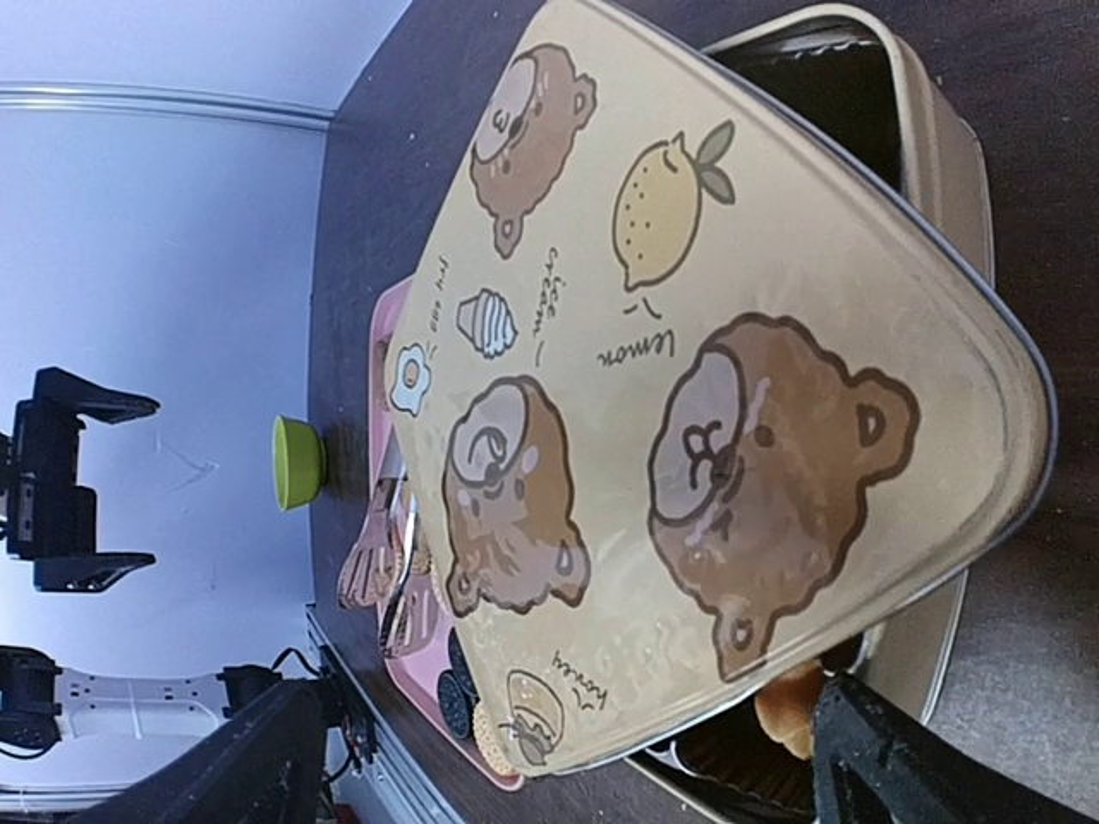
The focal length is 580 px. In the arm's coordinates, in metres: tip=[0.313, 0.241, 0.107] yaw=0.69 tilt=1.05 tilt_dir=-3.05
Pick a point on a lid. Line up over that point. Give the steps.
Lid: pixel (715, 407)
Going straight down, the gripper lands at: (688, 679)
Gap right in the picture ≈ 0.010 m
Gap up in the picture ≈ 0.056 m
Picture right, in the arm's axes = (cos(yaw), sin(yaw)) = (cos(0.69), sin(0.69)) = (0.771, 0.637)
Picture up, in the arm's axes = (-sin(yaw), cos(yaw)) = (-0.637, 0.771)
Move = gap right × picture right + gap up × picture up = 0.010 × (0.771, 0.637) + 0.056 × (-0.637, 0.771) = (-0.028, 0.050) m
New position = tip + move = (0.313, 0.241) + (-0.028, 0.050) = (0.285, 0.291) m
Length of the move = √((-0.028)² + 0.050²) = 0.057 m
Lined up already (within 0.02 m)? 0.057 ≥ 0.02, so no
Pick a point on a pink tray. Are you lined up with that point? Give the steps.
Pink tray: pixel (418, 670)
Going straight down, the gripper lands at: (688, 679)
Gap right in the picture ≈ -0.326 m
Gap up in the picture ≈ -0.109 m
Picture right, in the arm's axes = (cos(yaw), sin(yaw)) = (cos(0.69), sin(0.69)) = (0.771, 0.637)
Picture up, in the arm's axes = (-sin(yaw), cos(yaw)) = (-0.637, 0.771)
Move = gap right × picture right + gap up × picture up = -0.326 × (0.771, 0.637) + (-0.109) × (-0.637, 0.771) = (-0.182, -0.292) m
New position = tip + move = (0.313, 0.241) + (-0.182, -0.292) = (0.131, -0.051) m
Length of the move = √((-0.182)² + (-0.292)²) = 0.344 m
Lined up (within 0.02 m)? 0.344 ≥ 0.02, so no
